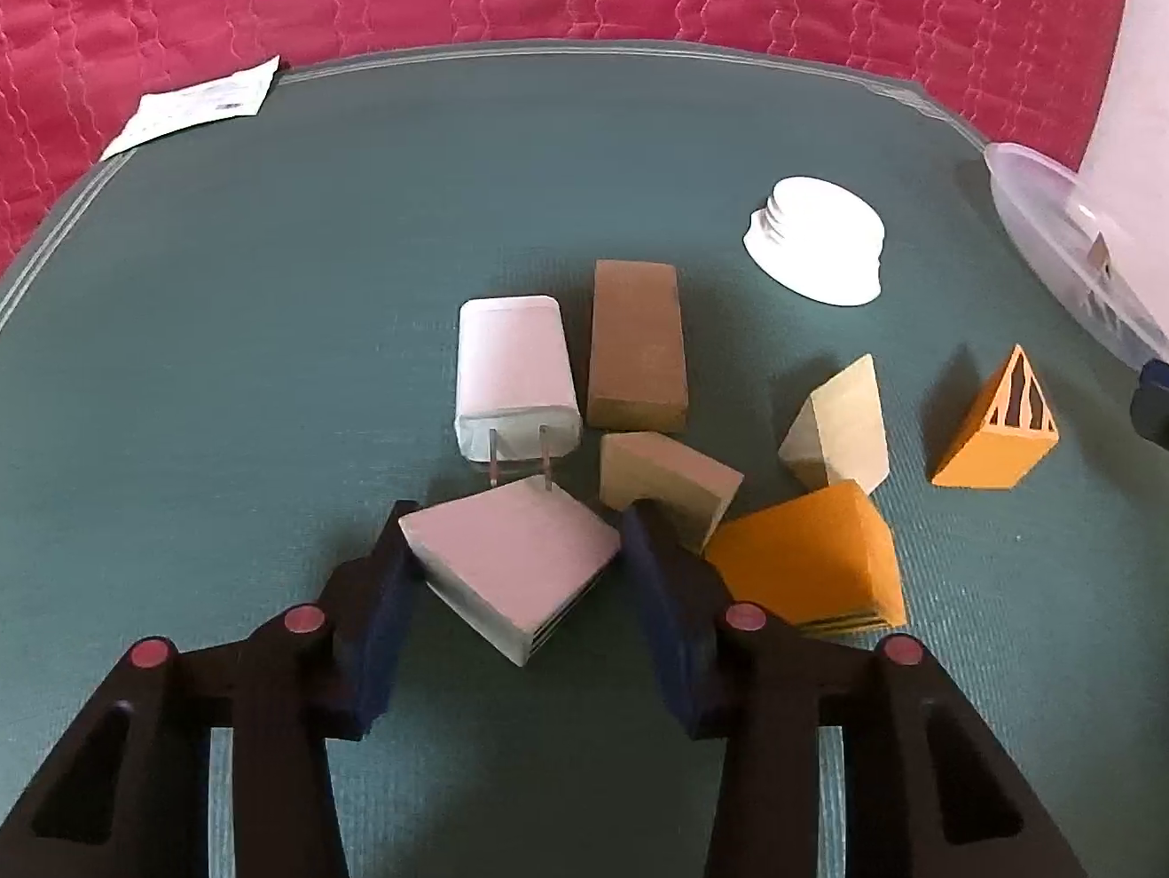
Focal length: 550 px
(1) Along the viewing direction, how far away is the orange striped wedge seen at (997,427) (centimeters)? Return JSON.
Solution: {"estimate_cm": 11}
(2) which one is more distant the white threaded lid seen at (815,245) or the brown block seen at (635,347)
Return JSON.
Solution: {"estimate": "white threaded lid"}
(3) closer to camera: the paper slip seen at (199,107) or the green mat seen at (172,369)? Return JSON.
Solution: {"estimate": "green mat"}
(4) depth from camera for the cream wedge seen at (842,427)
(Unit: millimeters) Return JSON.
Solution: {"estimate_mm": 126}
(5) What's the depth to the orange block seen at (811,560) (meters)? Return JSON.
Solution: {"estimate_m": 0.10}
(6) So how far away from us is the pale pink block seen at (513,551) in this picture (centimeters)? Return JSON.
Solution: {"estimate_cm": 10}
